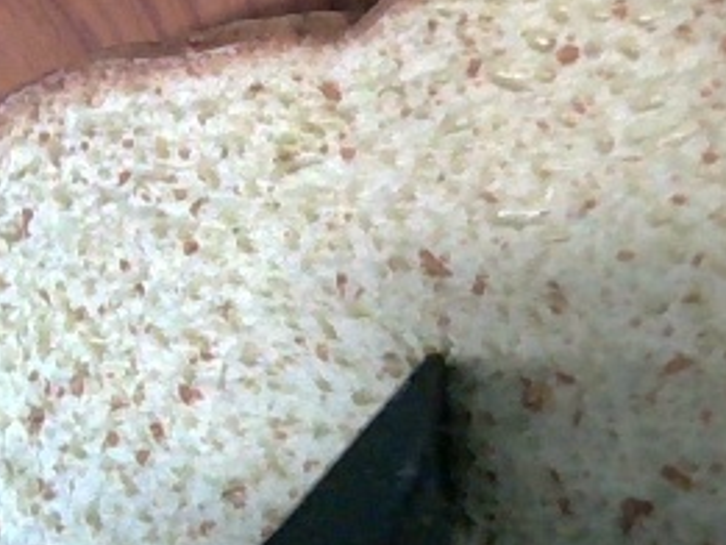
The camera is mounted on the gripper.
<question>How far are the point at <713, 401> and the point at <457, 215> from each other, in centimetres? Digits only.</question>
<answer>2.7</answer>
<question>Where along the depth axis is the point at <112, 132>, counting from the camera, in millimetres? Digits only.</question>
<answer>122</answer>
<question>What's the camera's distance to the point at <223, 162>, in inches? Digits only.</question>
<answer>4.4</answer>
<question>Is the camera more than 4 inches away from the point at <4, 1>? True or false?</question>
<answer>true</answer>
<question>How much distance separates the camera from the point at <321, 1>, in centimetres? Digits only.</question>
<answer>13.9</answer>
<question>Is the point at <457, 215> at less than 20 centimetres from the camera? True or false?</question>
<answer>true</answer>
